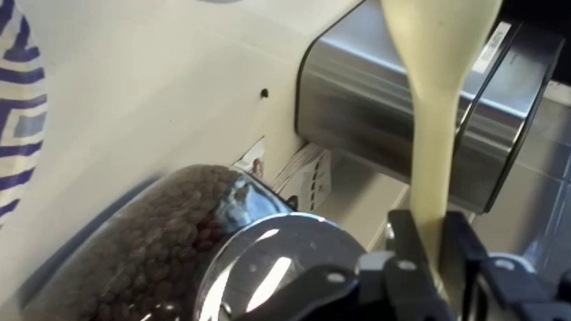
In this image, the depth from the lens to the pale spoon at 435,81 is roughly 14.7 centimetres.
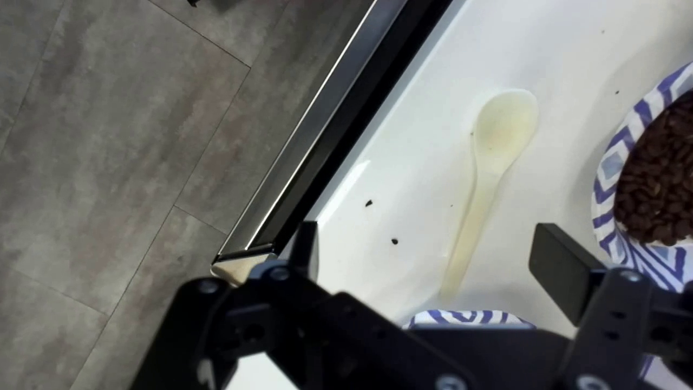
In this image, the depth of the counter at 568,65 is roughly 23.0 centimetres.
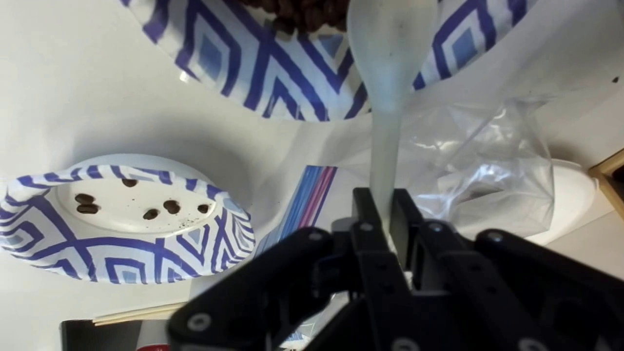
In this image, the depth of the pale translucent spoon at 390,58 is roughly 14.0 centimetres.
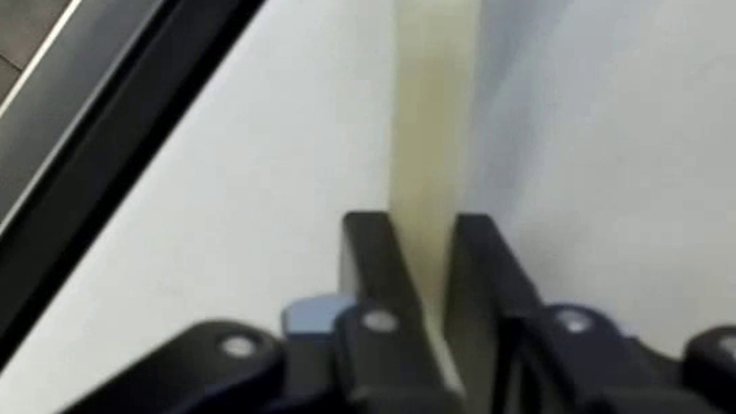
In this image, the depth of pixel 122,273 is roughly 19.2 centimetres.
